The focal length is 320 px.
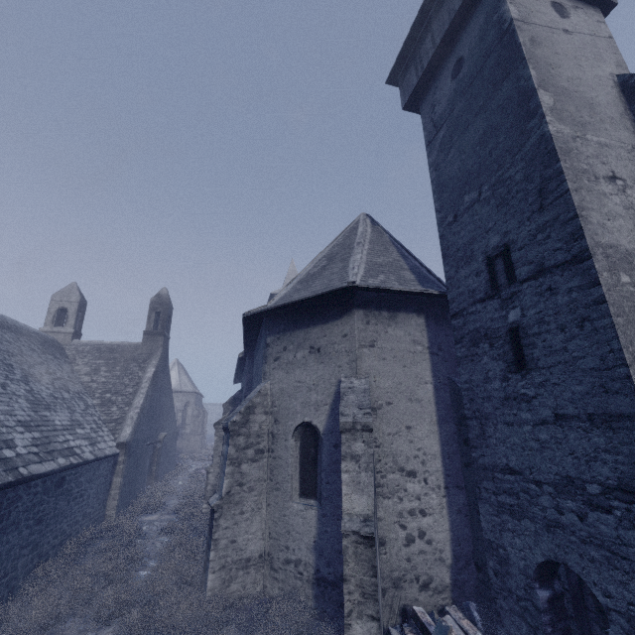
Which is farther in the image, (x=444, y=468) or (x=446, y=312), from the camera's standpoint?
(x=446, y=312)

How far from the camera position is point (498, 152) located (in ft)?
22.1

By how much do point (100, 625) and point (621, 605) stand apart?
30.5ft

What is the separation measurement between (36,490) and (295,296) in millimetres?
8594

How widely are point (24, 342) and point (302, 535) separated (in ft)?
52.1

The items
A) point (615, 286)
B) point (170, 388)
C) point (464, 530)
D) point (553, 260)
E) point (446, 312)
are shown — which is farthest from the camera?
point (170, 388)

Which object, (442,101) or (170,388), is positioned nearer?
(442,101)

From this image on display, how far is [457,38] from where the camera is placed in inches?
330

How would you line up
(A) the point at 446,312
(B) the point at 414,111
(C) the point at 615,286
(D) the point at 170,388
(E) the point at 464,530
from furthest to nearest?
(D) the point at 170,388, (B) the point at 414,111, (A) the point at 446,312, (E) the point at 464,530, (C) the point at 615,286

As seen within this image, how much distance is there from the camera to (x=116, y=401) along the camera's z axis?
54.1 ft

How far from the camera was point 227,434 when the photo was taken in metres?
8.51

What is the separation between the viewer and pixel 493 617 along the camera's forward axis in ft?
20.8

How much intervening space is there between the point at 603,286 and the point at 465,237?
3333mm

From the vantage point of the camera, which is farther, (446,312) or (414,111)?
(414,111)

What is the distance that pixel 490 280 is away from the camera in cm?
671

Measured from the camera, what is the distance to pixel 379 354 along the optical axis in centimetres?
801

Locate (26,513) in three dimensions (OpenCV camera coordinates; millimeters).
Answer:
(-7334, 4935, 7996)

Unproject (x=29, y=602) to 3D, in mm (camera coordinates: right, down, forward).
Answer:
(-6422, 6356, 7074)

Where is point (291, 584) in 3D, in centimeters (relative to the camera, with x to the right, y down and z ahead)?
(-62, 627, 745)

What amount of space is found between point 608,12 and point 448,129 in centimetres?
470

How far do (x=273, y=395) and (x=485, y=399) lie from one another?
5471mm

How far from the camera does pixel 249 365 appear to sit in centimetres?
1548

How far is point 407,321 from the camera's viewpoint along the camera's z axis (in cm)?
848
